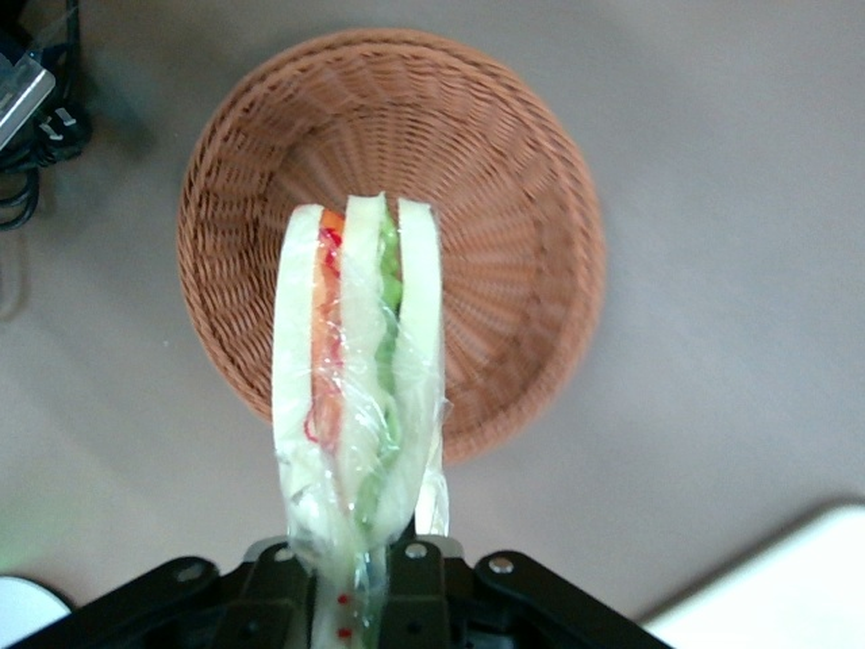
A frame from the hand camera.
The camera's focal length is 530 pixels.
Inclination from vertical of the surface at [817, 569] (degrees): 88
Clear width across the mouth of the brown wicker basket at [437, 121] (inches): 10
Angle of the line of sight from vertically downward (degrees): 18
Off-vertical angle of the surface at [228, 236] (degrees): 32
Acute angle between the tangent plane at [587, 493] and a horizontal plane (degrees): 0
